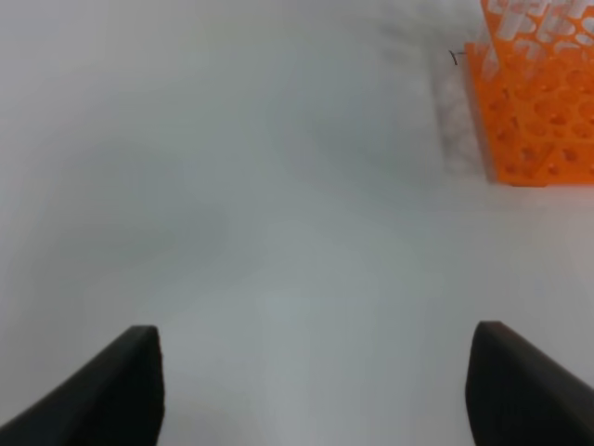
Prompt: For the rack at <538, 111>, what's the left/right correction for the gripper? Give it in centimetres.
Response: 16.9 centimetres right.

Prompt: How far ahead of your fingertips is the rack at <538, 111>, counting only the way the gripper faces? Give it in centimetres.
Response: ~30.5 centimetres.

